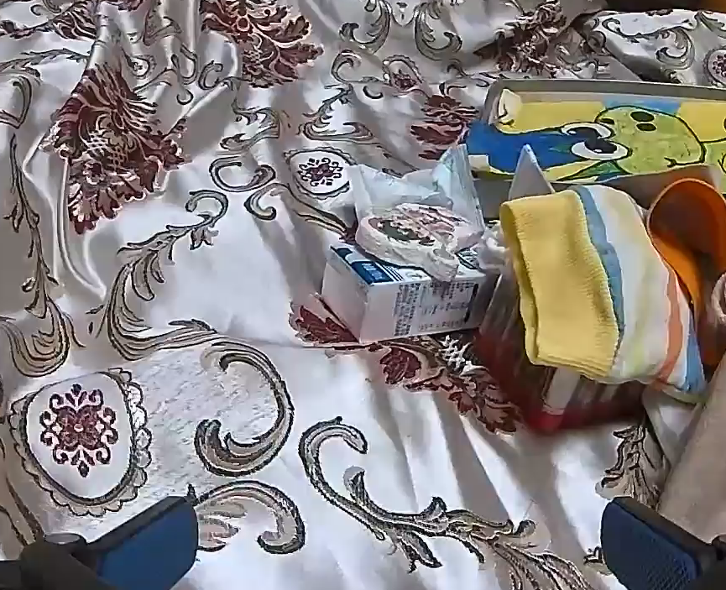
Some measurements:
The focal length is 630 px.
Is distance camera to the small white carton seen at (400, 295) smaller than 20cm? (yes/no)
no
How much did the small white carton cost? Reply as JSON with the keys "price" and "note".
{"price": null, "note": "The photo doesn't show what the carton cost, so I can't tell."}
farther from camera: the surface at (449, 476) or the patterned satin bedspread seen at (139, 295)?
the patterned satin bedspread seen at (139, 295)
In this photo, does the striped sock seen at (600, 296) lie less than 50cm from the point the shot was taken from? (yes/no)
yes
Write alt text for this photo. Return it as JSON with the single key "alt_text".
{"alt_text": "A shiny white bedspread with dark red and grey-brown patterns, with a white carton, a striped knitted item and a colorful cartoon picture grouped at the right, and gripper tips at the bottom edge."}
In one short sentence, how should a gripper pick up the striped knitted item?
Pinch a fold of the soft fabric and lift slowly so it doesn't drag the things around it.
